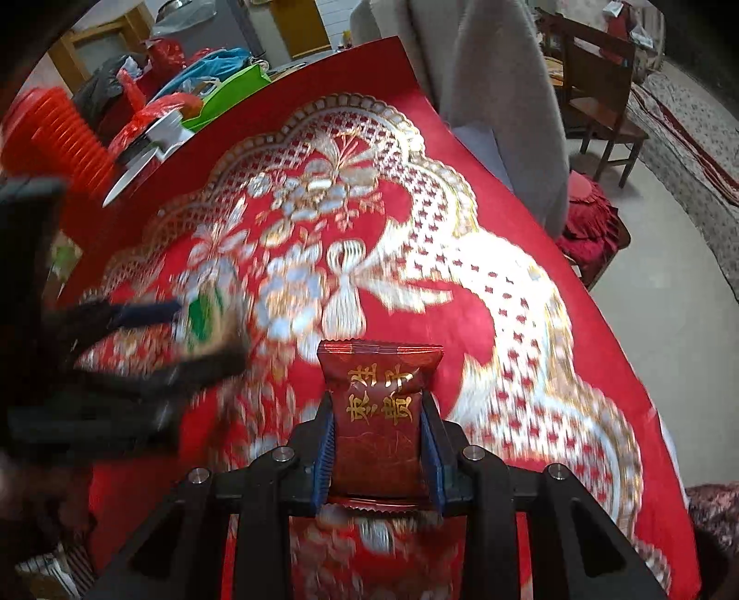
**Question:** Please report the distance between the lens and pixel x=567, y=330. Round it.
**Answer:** 13 cm

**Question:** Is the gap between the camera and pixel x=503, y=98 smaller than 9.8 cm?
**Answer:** no

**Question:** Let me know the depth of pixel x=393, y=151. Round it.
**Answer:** 21 cm

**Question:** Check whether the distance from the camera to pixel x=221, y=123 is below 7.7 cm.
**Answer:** no

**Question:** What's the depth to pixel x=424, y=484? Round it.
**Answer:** 9 cm

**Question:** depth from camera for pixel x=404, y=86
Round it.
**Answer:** 19 cm

